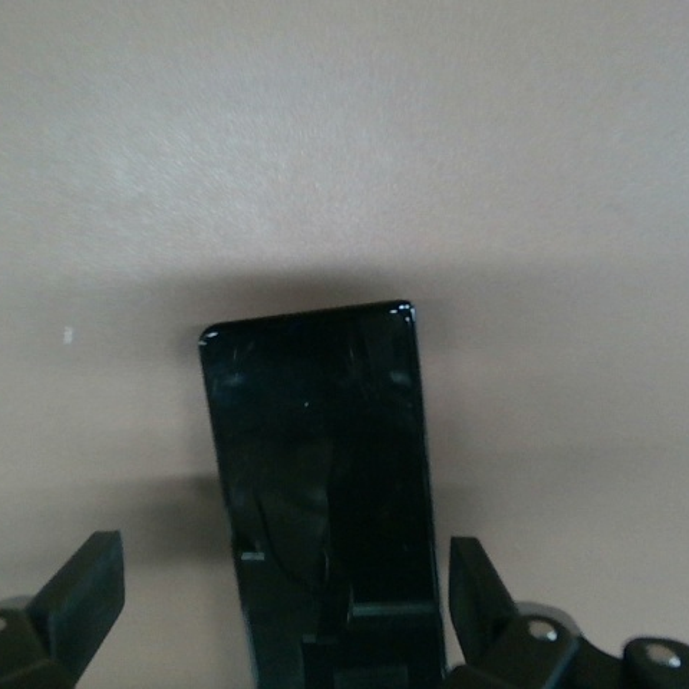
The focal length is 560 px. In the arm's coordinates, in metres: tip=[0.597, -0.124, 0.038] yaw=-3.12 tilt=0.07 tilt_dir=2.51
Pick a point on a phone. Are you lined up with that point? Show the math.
Phone: pixel (317, 460)
Where the gripper would land: (291, 513)
Gap right in the picture: about 0.009 m
Gap up in the picture: about 0.019 m
Picture right, in the arm's axes = (cos(yaw), sin(yaw)) = (cos(-3.12), sin(-3.12)) = (-1.000, -0.022)
Picture up, in the arm's axes = (-sin(yaw), cos(yaw)) = (0.022, -1.000)
Move = gap right * picture right + gap up * picture up = 0.009 * (-1.000, -0.022) + 0.019 * (0.022, -1.000) = (-0.009, -0.019) m
New position = tip + move = (0.597, -0.124) + (-0.009, -0.019) = (0.588, -0.143) m
Length of the move = sqrt((-0.009)^2 + (-0.019)^2) = 0.021 m
Lined up (within 0.02 m)? 0.021 >= 0.02, so no
